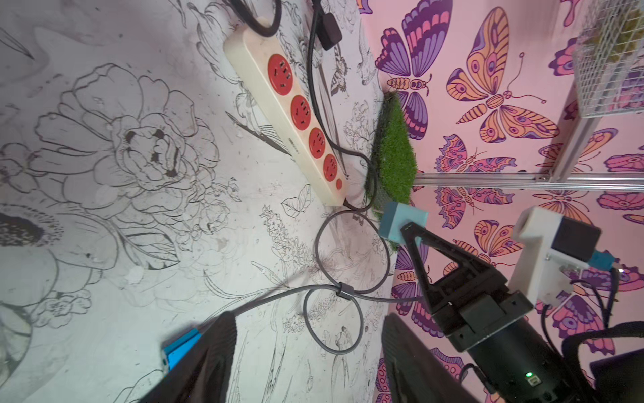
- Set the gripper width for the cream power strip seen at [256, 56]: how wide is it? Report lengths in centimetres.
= 4.9
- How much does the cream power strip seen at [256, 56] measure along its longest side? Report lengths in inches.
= 9.5
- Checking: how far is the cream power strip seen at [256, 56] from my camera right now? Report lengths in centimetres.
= 21.0
